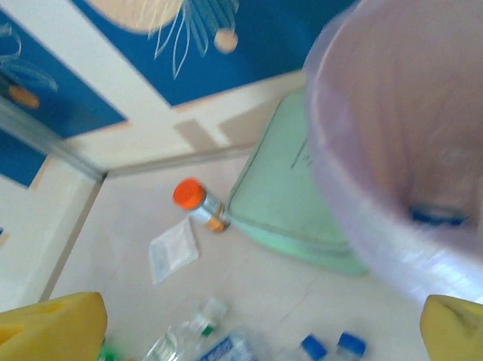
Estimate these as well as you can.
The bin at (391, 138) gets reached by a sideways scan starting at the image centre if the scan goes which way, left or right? Right
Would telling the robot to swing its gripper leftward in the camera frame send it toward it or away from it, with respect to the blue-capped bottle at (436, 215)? Away from it
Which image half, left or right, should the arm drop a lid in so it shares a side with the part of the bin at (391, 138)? Right
